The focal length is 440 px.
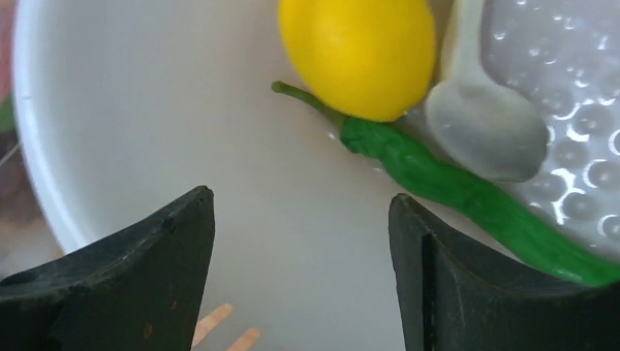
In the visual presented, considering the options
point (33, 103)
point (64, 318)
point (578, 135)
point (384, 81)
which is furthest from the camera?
point (578, 135)

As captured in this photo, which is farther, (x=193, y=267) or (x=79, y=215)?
(x=79, y=215)

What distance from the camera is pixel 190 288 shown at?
0.125 m

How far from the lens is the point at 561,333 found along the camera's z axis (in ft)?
0.158

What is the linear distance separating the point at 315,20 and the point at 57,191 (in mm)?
108

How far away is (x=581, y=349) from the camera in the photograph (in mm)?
46

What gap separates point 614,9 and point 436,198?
11.3 centimetres

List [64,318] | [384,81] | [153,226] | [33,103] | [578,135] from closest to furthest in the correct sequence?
[64,318]
[153,226]
[33,103]
[384,81]
[578,135]

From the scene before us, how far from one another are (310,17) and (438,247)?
0.355 ft

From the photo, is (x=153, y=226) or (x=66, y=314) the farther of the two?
(x=153, y=226)

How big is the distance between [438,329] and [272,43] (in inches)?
5.79

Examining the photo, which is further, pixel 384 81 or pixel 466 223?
pixel 466 223

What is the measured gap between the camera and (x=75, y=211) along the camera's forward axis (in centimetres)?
14.7

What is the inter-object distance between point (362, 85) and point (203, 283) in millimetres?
92

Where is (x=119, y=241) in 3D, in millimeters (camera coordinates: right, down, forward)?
(-42, 14, 99)

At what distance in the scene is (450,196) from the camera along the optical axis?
201mm

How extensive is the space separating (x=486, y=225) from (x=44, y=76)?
0.596ft

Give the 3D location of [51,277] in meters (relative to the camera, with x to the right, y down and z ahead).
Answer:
(-0.045, 0.017, 0.078)

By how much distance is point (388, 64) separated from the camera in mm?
167

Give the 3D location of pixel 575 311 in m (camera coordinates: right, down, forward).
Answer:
(0.026, 0.013, 0.044)

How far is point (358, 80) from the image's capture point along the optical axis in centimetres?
16.9

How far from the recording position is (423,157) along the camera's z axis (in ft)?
0.659

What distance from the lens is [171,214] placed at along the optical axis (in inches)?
4.65
